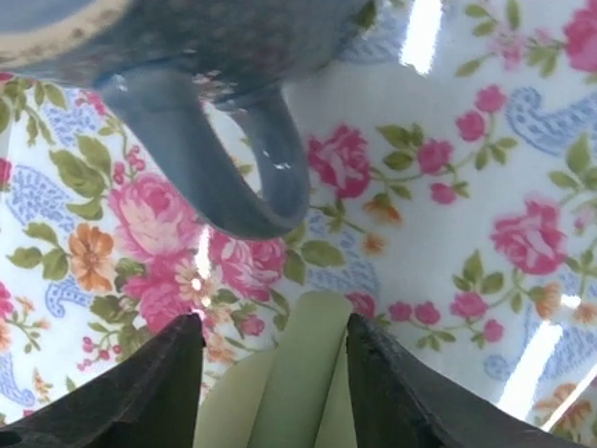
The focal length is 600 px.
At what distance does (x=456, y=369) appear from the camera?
0.571ft

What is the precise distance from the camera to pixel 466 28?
145mm

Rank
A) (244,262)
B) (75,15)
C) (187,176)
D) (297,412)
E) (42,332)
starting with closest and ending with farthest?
(75,15) → (187,176) → (297,412) → (244,262) → (42,332)

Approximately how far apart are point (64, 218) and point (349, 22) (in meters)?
0.116

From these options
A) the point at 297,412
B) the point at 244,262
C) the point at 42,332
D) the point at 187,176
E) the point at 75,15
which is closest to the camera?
the point at 75,15

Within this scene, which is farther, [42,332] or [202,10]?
[42,332]

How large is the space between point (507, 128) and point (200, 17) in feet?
0.298

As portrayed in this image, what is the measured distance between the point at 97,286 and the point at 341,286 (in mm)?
87

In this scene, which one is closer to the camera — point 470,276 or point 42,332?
point 470,276

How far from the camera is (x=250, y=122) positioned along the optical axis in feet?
0.434

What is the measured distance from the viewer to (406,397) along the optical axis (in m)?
0.092

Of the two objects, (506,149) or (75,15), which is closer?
(75,15)

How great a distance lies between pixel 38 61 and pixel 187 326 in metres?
0.068

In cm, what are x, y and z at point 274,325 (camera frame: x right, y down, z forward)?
(-0.8, 3.2, 18.7)

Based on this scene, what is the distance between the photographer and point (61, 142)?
190 mm

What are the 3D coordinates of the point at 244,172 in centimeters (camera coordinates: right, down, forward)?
(-1.6, -1.4, 17.3)

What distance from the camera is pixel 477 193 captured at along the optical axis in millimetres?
156

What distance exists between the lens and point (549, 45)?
0.141 m

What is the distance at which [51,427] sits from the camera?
0.077m

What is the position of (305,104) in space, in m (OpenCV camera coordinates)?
(0.002, -0.031, 0.162)

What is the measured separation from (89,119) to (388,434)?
0.456ft

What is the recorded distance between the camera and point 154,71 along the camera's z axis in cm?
9.0

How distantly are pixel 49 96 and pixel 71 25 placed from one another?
0.120 m
